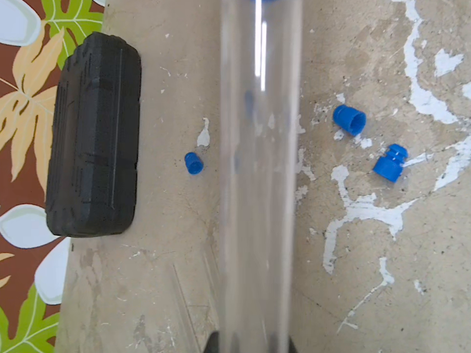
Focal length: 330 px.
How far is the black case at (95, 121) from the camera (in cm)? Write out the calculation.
Actual size ≈ 24.0 cm
Edge pixels: (88, 236), (101, 33)
Apparent size = √((101 − 88)² + (236 − 33)²) = 203 px
Distance = focal length × actual size / apparent size = 330 × 24.0 / 203 = 39.0 cm
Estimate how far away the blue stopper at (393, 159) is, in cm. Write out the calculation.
Actual size ≈ 2.1 cm
Edge pixels: (383, 177), (401, 147)
Apparent size = √((401 − 383)² + (177 − 147)²) = 35 px
Distance = focal length × actual size / apparent size = 330 × 2.1 / 35 = 19.8 cm
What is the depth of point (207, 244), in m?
0.323
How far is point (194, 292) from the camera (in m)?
0.326
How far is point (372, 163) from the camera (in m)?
0.224
